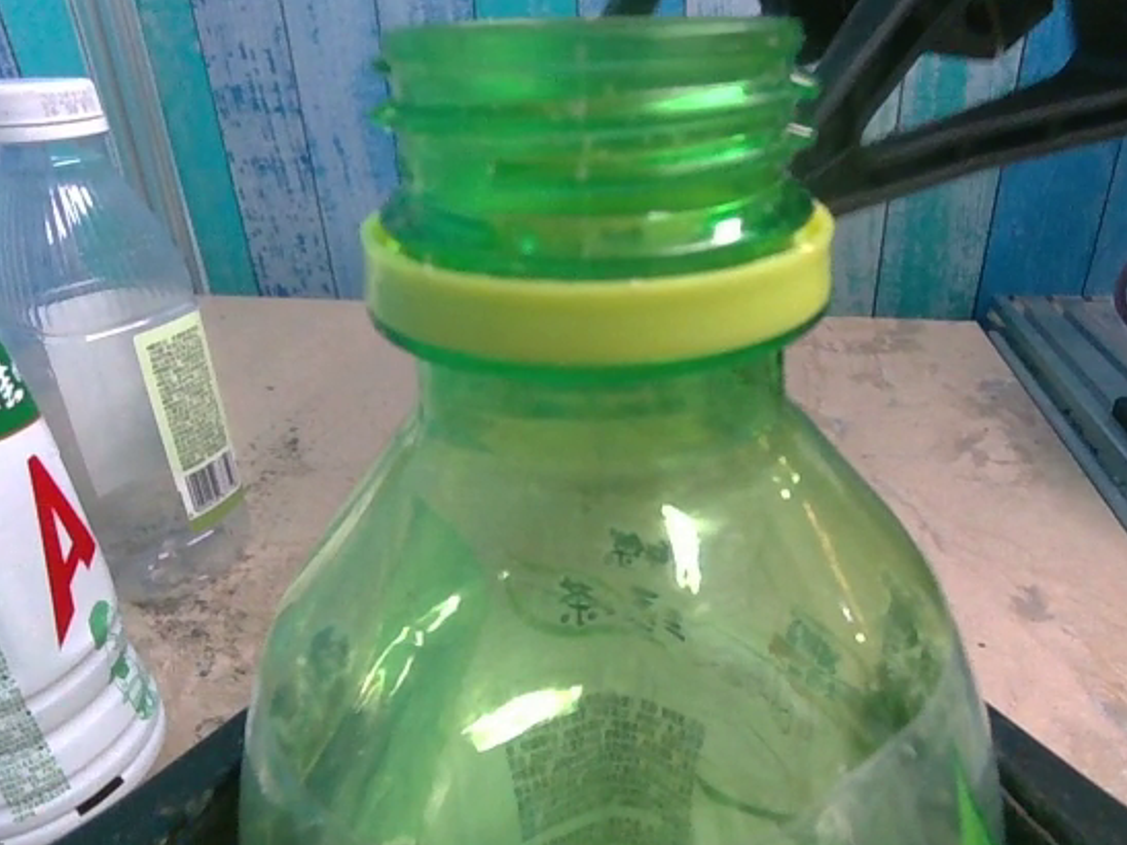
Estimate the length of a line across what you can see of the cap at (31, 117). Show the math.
Real size ≈ 1.9 cm
Edges: (31, 79), (31, 140)
Apparent size = 140 - 79 = 61 px
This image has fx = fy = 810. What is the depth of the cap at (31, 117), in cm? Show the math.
Distance from the camera = focal length · real size / apparent size = 810 · 1.9 / 61 = 25.2 cm
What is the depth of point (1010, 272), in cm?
64.8
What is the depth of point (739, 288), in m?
0.06
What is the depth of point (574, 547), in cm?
6.7
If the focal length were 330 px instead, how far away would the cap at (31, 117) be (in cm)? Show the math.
Distance from the camera = focal length · real size / apparent size = 330 · 1.9 / 61 = 10.3 cm
